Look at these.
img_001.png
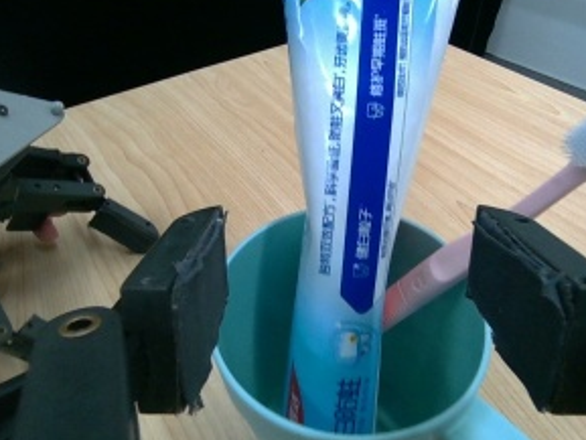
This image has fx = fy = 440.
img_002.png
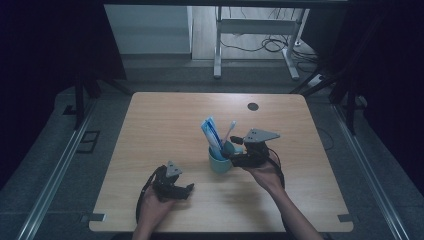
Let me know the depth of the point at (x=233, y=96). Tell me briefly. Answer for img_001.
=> Its depth is about 44.3 cm.
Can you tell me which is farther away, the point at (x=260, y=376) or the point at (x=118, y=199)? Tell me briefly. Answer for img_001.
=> the point at (x=118, y=199)
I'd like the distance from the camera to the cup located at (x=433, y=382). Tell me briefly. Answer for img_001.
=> 16.7 cm from the camera.
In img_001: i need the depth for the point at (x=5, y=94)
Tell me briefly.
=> The camera is 19.6 cm from the point at (x=5, y=94).
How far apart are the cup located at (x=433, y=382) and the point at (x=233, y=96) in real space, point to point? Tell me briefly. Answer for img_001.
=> 35.1 cm
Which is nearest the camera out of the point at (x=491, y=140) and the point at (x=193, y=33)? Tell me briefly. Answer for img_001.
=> That would be the point at (x=491, y=140).
